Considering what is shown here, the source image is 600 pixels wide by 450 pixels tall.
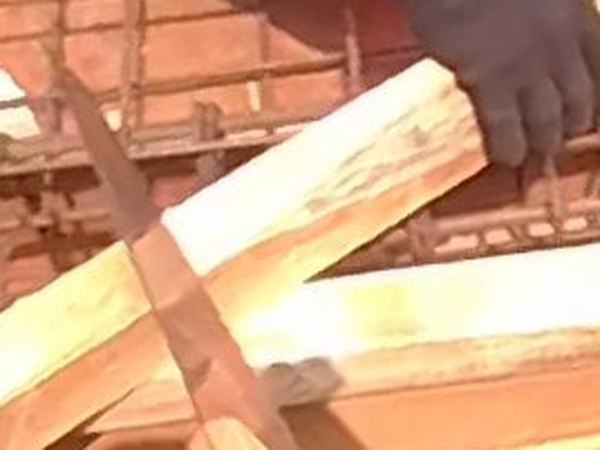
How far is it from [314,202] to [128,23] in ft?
1.145

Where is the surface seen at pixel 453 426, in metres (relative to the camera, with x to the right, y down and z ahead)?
(0.108, 0.141, 0.932)

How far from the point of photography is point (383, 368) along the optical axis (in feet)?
2.405

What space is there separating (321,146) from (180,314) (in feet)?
0.367

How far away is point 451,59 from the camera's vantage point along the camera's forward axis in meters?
0.708

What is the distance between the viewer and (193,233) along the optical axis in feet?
2.231

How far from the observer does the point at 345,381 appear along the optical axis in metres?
0.739

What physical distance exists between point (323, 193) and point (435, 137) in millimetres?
75

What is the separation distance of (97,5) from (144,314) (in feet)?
1.327

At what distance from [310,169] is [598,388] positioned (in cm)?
34.0

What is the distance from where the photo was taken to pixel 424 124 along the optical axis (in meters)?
0.718

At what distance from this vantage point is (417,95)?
0.718 m

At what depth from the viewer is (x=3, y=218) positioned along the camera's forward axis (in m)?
0.954

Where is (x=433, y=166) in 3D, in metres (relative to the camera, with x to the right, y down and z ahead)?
(0.074, -0.032, 0.731)

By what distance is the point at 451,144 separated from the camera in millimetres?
730

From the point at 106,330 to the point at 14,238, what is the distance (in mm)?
321

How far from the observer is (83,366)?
2.195ft

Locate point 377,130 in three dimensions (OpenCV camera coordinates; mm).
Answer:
(41, -50, 711)
